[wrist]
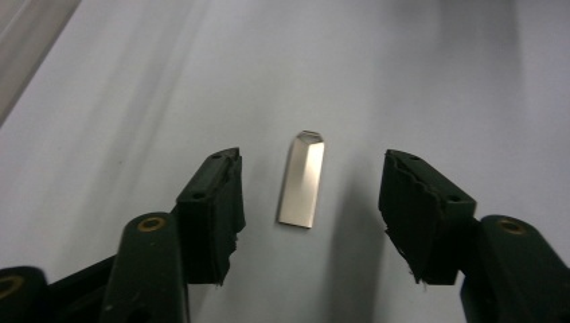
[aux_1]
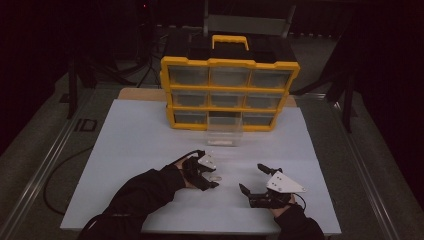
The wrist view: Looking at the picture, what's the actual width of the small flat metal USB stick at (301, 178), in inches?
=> 0.5 inches.
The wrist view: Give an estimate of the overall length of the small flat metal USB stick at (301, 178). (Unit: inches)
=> 1.6 inches.
